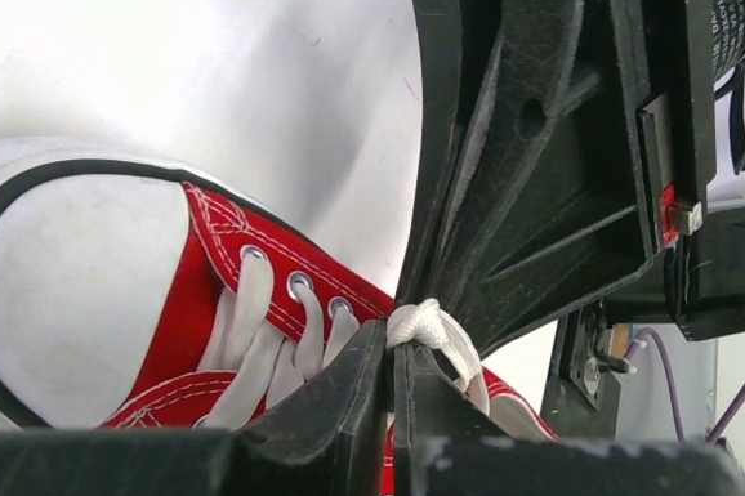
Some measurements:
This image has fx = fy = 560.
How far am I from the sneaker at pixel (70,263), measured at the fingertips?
approx 77 millimetres

